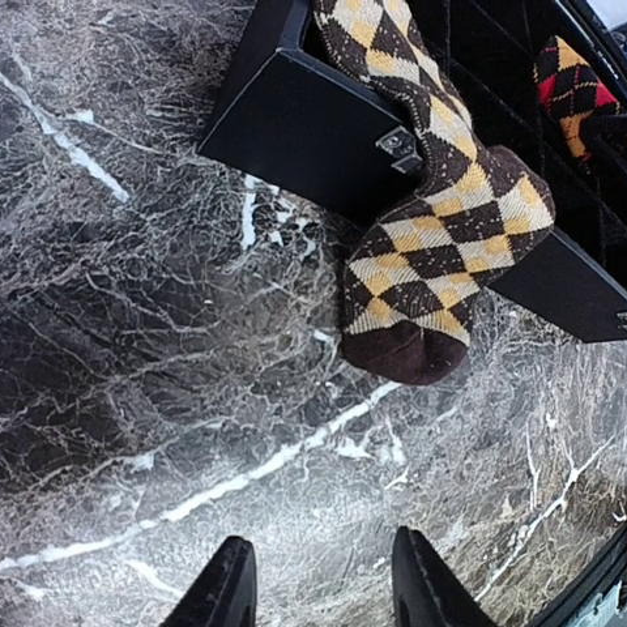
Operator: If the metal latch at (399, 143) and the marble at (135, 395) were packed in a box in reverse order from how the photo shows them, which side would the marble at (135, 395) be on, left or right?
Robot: Right.
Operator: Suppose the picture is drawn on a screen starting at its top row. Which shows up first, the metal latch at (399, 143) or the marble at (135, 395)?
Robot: The metal latch.
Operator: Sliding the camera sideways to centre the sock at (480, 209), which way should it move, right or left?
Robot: Right.
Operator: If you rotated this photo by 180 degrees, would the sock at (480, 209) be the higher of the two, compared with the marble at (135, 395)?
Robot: No.
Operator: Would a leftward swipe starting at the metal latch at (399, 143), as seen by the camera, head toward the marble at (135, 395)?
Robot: Yes.
